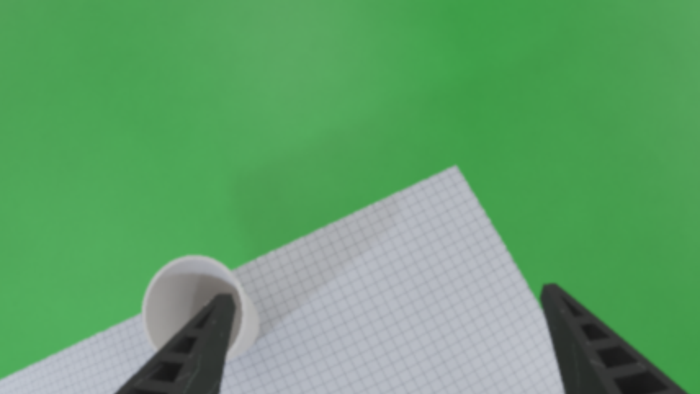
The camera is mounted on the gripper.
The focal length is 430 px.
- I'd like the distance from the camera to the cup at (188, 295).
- 35.6 cm.
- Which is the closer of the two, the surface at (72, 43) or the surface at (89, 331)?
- The surface at (89, 331).
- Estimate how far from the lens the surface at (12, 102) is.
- 133.9 cm.
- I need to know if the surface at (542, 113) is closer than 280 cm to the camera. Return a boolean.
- True
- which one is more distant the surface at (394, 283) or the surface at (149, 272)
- The surface at (149, 272).
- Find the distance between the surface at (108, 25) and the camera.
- 142.6 cm.
